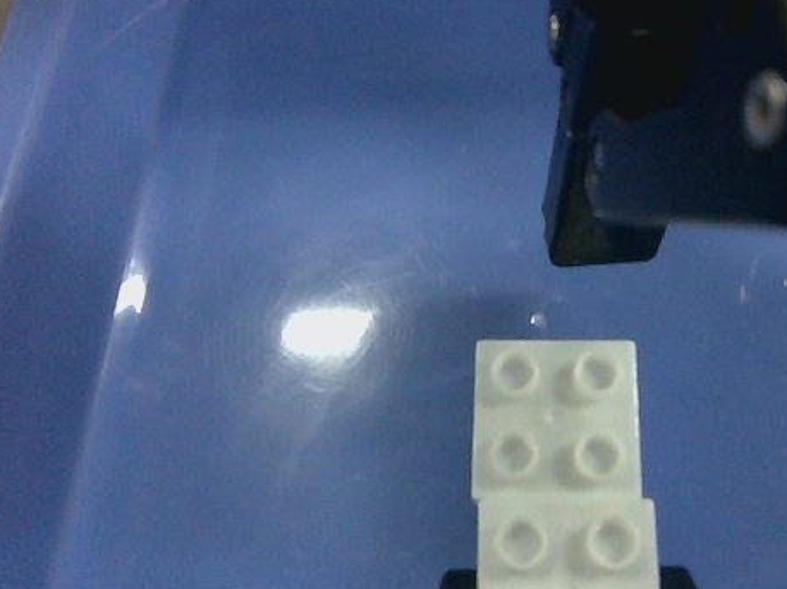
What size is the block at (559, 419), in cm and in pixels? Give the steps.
Actual size ≈ 3.1 cm
Opposite edges: (475, 419), (636, 419)
Size in the image = 636 − 475 = 161 px
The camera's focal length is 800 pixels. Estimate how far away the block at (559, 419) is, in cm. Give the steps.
Distance from the camera = focal length × actual size ÷ size in the image = 800 × 3.1 ÷ 161 = 15.4 cm
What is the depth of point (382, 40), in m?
0.21
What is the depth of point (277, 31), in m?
0.21
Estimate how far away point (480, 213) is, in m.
0.19
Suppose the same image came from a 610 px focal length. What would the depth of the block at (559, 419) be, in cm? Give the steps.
Distance from the camera = focal length × actual size ÷ size in the image = 610 × 3.1 ÷ 161 = 11.7 cm
